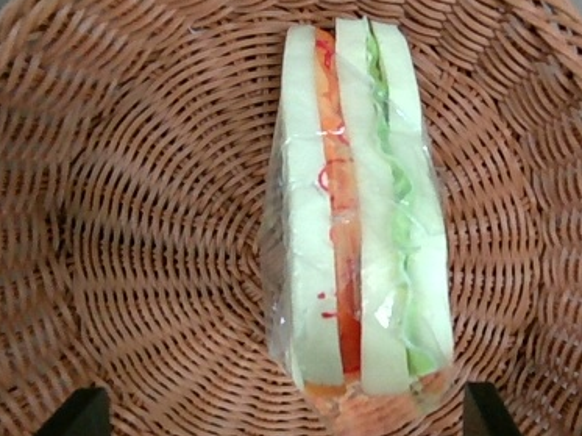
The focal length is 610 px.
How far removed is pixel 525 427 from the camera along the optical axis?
256 millimetres

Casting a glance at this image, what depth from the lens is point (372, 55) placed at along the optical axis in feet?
0.756

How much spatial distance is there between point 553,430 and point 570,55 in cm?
15.3

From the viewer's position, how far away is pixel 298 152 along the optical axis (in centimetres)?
20.3

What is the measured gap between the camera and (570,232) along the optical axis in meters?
0.246

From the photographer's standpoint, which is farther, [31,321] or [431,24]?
[31,321]

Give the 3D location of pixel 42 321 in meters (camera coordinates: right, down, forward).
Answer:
(-0.110, 0.046, 0.289)

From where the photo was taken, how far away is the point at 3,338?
274 millimetres

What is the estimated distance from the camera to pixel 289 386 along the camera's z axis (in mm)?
289

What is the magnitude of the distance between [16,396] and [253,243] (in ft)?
0.384

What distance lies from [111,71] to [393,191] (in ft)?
0.459

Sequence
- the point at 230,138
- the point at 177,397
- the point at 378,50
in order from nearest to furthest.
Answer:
the point at 378,50 → the point at 230,138 → the point at 177,397

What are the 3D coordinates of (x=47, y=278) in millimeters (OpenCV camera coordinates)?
(-108, 27, 288)

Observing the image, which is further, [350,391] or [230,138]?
[230,138]

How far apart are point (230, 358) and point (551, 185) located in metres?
0.167

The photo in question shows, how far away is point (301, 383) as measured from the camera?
0.576ft

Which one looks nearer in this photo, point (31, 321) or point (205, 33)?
point (205, 33)

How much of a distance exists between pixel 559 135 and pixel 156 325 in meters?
0.199

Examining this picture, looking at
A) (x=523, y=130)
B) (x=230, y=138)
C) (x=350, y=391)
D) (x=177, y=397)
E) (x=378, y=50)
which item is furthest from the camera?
(x=177, y=397)

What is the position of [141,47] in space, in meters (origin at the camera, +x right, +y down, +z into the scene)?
(-0.062, -0.072, 0.261)

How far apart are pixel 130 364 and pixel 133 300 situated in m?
0.032

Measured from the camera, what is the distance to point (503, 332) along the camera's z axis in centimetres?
27.0

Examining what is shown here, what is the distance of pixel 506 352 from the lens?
10.72 inches
